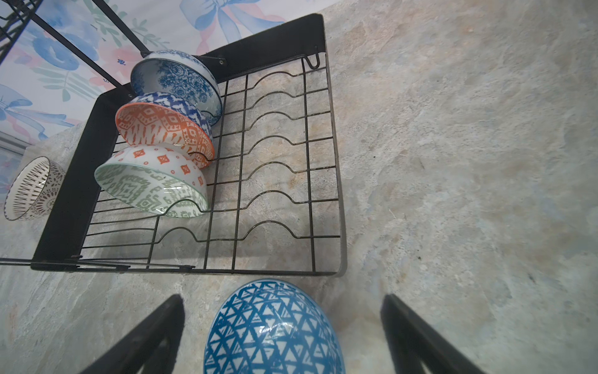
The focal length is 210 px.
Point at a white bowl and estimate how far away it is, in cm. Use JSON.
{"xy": [158, 184], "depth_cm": 29.4}
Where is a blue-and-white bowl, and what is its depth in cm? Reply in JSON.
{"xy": [271, 331], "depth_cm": 16.0}
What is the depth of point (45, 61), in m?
0.405
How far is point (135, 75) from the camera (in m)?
0.272
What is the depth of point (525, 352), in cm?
15.8
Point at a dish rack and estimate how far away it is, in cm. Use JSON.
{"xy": [271, 227], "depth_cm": 25.8}
